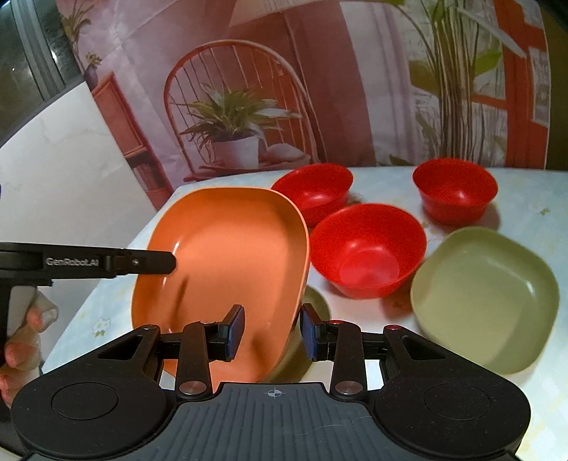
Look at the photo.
Q1. Calculate the distance from the white wall located at (60, 177) to the green plate located at (486, 298). [cm]
A1. 127.6 centimetres or so.

Q2. Calculate the distance from point (476, 362) to point (225, 37). [cm]
A2. 66.6 centimetres or so.

Q3. Calculate the distance from point (355, 229) to point (319, 378). [cm]
A3. 16.9 centimetres or so.

Q4. Calculate the distance from point (146, 432) to point (436, 188). [cm]
A4. 40.1 centimetres or so.

Q5. which of the white wall located at (60, 177) and the green plate located at (486, 298) does the camera see from farther away
A5. The farther one is the white wall.

